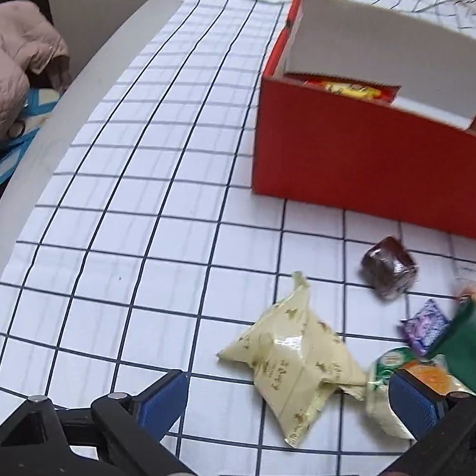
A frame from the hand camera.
Q1. What 3D move in camera directions (left/right, up/down, forward/back) takes the small dark candy at x=388, y=267 to the position of the red box at x=405, y=159? Give it in mm. Positive means right and down and forward.
A1. +11, -73, -13

Q2. Is the width of the small dark candy under 20 mm?
A2. nope

